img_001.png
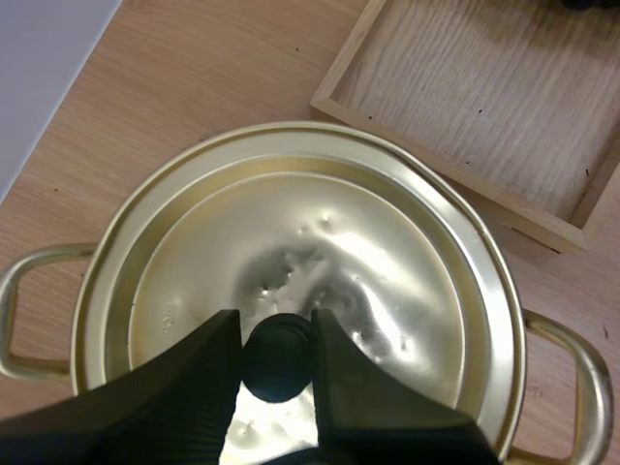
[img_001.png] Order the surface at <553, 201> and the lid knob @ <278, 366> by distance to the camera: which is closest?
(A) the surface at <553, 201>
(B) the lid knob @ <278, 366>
B
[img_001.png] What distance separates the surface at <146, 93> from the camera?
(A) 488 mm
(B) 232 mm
B
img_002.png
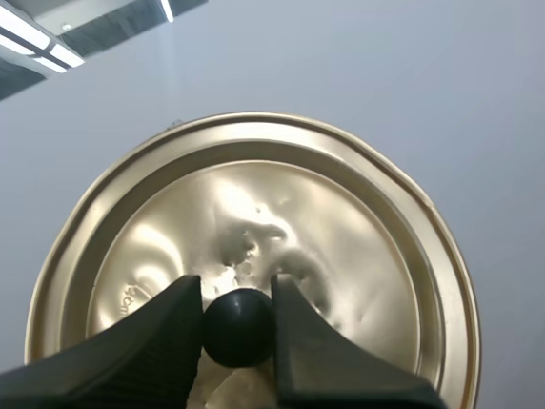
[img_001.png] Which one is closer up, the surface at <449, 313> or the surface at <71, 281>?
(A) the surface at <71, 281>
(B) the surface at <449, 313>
B
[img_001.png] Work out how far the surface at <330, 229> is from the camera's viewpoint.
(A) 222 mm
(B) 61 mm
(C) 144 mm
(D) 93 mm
C
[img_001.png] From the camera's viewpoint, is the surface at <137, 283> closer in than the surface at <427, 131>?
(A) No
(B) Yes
B
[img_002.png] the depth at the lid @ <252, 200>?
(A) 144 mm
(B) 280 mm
A
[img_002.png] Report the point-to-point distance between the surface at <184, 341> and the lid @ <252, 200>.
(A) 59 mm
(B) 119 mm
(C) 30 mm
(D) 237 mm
A
